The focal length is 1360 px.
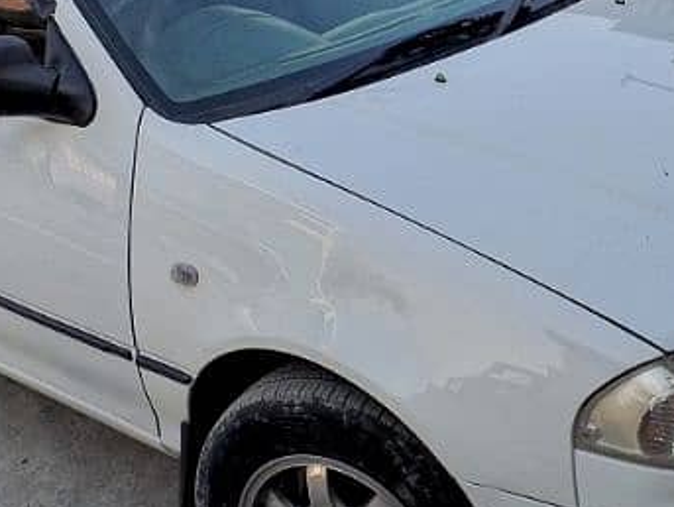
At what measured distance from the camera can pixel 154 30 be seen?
2866 millimetres

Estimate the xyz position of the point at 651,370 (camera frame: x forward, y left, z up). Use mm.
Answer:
(2114, -486, -180)

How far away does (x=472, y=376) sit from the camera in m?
2.22

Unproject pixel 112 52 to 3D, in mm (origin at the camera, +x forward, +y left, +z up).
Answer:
(2774, 462, 415)

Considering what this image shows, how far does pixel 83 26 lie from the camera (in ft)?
9.18

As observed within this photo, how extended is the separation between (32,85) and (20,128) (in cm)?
21

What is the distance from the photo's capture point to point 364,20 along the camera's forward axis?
3.02 meters

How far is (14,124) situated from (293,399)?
942mm

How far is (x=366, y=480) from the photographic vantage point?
8.00 ft

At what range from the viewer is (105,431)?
148 inches

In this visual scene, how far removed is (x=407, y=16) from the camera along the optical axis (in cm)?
307

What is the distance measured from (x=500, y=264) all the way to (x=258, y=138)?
1.94ft

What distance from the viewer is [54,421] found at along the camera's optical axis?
3.83 metres

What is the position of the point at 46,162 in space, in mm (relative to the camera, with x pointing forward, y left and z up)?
(2885, 622, 196)

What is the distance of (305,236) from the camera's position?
242cm
